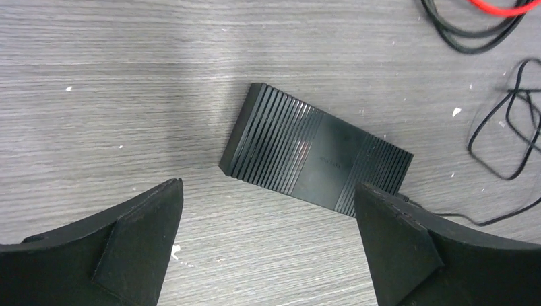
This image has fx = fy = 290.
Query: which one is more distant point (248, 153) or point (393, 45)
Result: point (393, 45)
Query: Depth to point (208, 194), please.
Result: 216 millimetres
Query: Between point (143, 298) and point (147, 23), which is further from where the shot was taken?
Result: point (147, 23)
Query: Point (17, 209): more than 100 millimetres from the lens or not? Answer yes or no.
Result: yes
